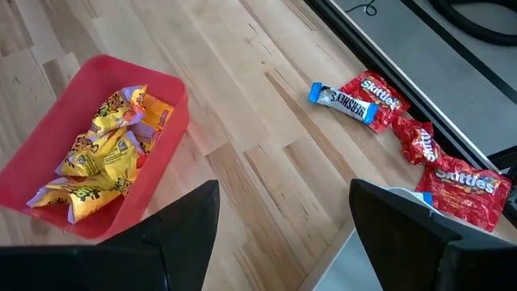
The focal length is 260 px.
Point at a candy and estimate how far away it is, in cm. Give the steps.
Position in the image: (327, 96)
Endpoints: (311, 90), (374, 115)
Size in pixels = √((374 − 311)² + (115 − 90)²) = 68 px
Physical size ≈ 9.1 cm
Depth = focal length × physical size / size in pixels = 260 × 9.1 / 68 = 34.8 cm
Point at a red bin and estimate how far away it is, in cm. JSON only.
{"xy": [107, 73], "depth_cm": 32.2}
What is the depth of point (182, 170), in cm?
32.7
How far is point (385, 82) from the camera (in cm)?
37.6
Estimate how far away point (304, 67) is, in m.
0.392
